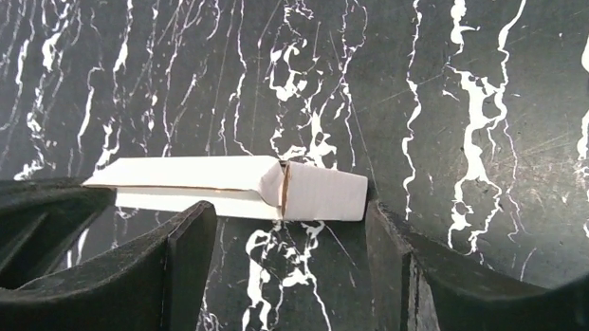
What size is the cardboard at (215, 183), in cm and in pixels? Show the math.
Real size ≈ 16.1 cm
Edges: (94, 175), (365, 195)
Apparent size = √((365 - 94)² + (195 - 175)²) = 272 px
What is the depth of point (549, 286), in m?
0.202
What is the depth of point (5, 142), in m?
0.460
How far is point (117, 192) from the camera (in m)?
0.236
